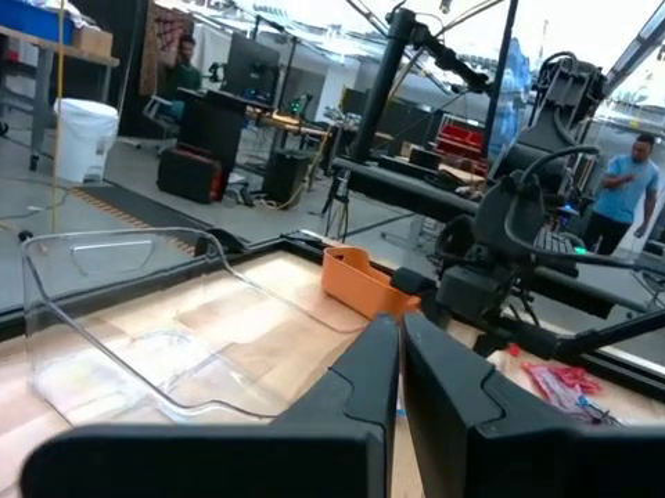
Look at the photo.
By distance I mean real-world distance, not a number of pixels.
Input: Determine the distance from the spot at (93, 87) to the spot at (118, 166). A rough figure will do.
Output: 3 feet
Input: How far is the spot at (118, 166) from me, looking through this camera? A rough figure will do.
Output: 15 feet
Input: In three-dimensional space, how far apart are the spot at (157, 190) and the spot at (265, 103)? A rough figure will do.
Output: 5 feet
